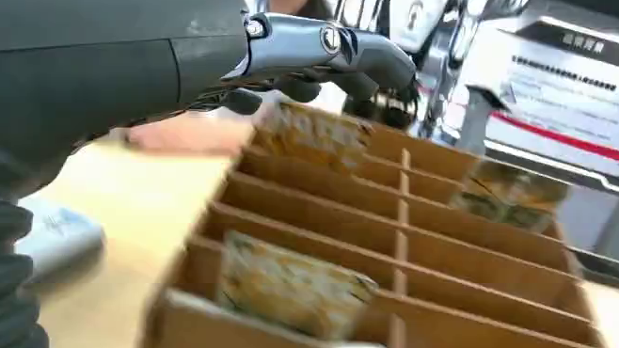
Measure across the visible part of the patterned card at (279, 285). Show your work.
True size: about 5.6 cm
Endpoints: (221, 266), (363, 313)
Size in the image = sqrt((363 - 221)^2 + (313 - 266)^2) = 150 px
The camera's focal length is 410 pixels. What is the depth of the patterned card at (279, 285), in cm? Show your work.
Depth = focal length * true size / size in the image = 410 * 5.6 / 150 = 15.3 cm
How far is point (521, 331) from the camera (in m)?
0.169
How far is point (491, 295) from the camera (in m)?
0.186
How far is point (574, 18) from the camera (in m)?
4.611
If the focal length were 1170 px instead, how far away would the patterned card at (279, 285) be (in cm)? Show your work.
Depth = focal length * true size / size in the image = 1170 * 5.6 / 150 = 43.7 cm
